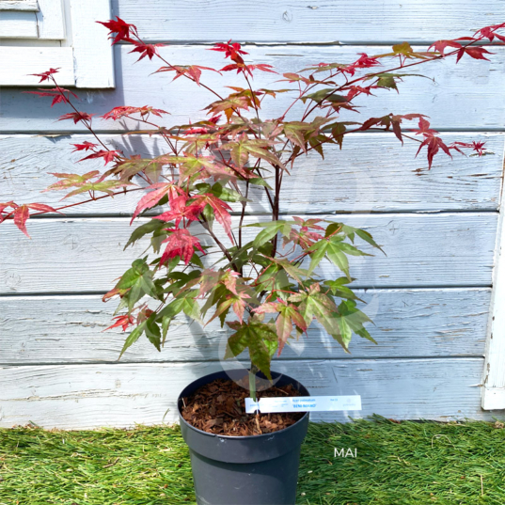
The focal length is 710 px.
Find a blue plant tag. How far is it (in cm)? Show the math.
Location: (304, 403)
Edges: (245, 405), (360, 402)
Apparent size = sqrt((360 - 245)**2 + (405 - 402)**2) = 115 px
Actual size ~ 16.6 cm
Depth = focal length * actual size / apparent size = 710 * 16.6 / 115 = 102.5 cm
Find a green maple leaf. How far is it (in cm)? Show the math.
Location: (254, 342)
Edges: (228, 322), (271, 357)
Apparent size = sqrt((271 - 228)**2 + (357 - 322)**2) = 55 px
Actual size ~ 7.4 cm
Depth = focal length * actual size / apparent size = 710 * 7.4 / 55 = 95.5 cm
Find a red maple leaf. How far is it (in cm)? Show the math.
Location: (133, 110)
Edges: (102, 116), (167, 112)
Apparent size = sqrt((167 - 102)**2 + (116 - 112)**2) = 65 px
Actual size ~ 10.2 cm
Depth = focal length * actual size / apparent size = 710 * 10.2 / 65 = 111.4 cm
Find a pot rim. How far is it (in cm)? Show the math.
Location: (240, 436)
Edges: (181, 421), (304, 420)
Apparent size = sqrt((304 - 181)**2 + (421 - 420)**2) = 123 px
Actual size ~ 17.6 cm
Depth = focal length * actual size / apparent size = 710 * 17.6 / 123 = 101.6 cm
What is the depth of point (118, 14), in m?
1.159
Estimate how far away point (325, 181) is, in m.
1.236
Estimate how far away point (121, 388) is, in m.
1.312
